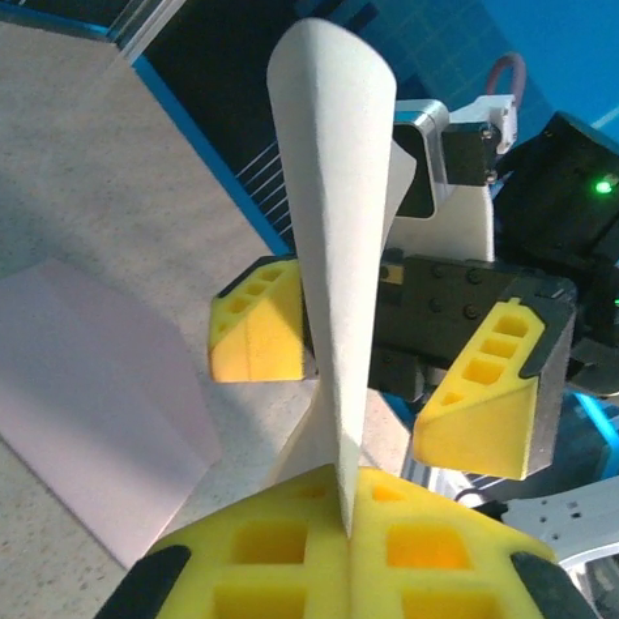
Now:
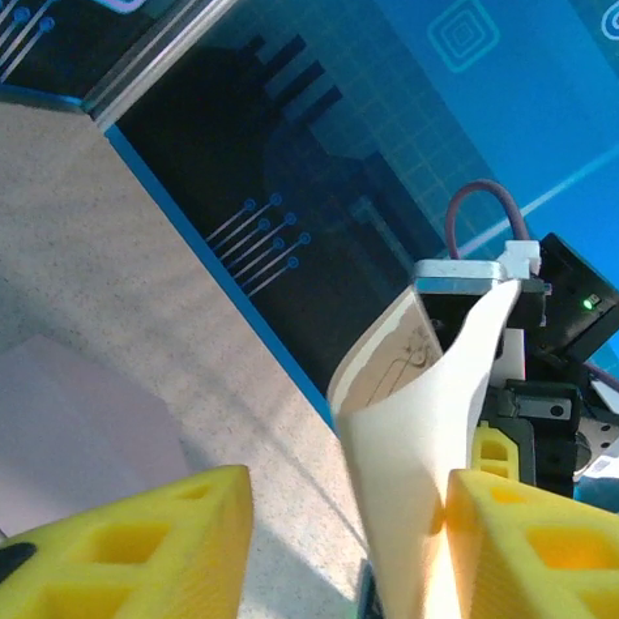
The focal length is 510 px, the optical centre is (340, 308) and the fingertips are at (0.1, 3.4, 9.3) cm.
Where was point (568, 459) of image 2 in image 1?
[607, 371]
